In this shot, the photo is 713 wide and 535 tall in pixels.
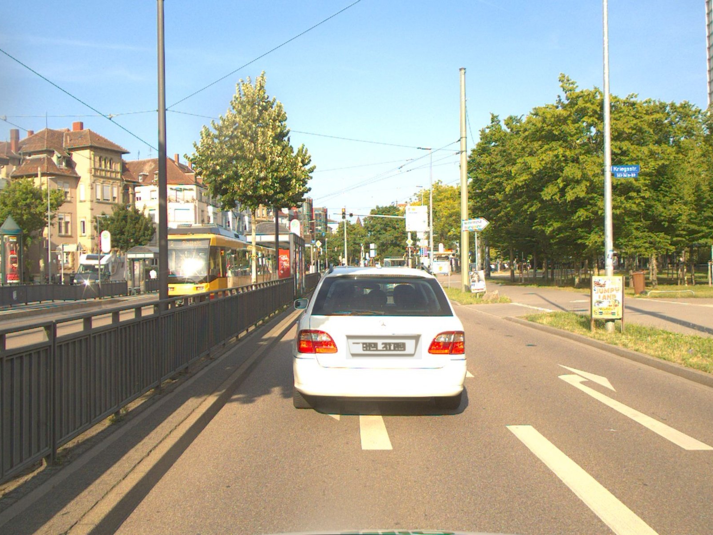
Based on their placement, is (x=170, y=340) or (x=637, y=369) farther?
(x=637, y=369)

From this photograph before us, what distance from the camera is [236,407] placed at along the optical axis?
770cm

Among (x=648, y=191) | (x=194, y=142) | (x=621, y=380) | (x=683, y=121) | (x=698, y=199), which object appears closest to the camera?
(x=621, y=380)

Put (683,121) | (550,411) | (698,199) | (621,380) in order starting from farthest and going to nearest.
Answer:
(698,199) > (683,121) > (621,380) > (550,411)

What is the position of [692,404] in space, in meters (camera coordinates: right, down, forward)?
(3.73, 1.45, 7.97)

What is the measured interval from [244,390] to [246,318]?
598cm

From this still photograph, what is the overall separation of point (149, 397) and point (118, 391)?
1.28m

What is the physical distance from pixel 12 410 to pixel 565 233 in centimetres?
3375

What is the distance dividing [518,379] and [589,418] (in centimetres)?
252

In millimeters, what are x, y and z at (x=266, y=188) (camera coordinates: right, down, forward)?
(-2395, -1999, 19161)

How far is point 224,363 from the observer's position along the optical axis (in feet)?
34.2

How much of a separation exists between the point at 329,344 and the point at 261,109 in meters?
14.2

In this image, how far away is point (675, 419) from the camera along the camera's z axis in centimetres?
718

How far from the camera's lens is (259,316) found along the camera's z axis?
16.6 meters

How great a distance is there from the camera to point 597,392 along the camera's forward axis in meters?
8.76

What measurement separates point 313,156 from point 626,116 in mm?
19164

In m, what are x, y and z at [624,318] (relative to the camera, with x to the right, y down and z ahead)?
(6.94, 1.26, 18.63)

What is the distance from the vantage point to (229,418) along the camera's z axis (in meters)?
7.26

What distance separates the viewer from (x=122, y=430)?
6113 millimetres

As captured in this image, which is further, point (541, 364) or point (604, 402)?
point (541, 364)

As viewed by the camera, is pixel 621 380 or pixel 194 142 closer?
pixel 621 380

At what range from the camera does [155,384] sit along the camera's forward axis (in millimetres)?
7502

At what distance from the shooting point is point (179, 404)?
7.25m
